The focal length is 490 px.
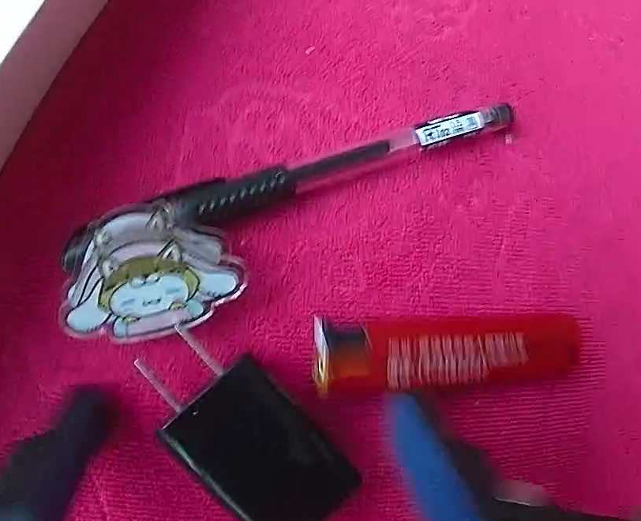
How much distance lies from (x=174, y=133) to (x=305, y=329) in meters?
0.066

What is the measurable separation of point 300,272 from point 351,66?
70mm

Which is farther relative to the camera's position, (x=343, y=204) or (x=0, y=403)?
(x=343, y=204)

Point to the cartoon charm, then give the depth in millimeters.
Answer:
(151, 280), 103 millimeters

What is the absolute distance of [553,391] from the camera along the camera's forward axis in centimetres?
14.0

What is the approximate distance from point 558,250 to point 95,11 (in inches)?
6.67

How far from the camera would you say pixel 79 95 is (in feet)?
0.414

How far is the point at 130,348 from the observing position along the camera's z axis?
11.5 cm

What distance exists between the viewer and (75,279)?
0.111m

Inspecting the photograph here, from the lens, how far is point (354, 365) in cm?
11.4

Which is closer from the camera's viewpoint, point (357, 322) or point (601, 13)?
point (357, 322)

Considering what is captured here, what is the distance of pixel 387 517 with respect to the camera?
12.0 centimetres

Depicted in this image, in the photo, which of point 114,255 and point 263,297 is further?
point 263,297

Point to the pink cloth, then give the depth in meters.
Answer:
(410, 21), 0.160 meters

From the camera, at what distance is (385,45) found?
0.505 feet

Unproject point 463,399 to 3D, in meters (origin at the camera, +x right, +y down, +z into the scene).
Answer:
(0.042, 0.039, 0.132)

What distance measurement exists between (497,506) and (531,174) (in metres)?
0.117

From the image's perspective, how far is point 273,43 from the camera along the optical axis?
144mm

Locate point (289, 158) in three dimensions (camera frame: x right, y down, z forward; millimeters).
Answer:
(-8, -29, 136)
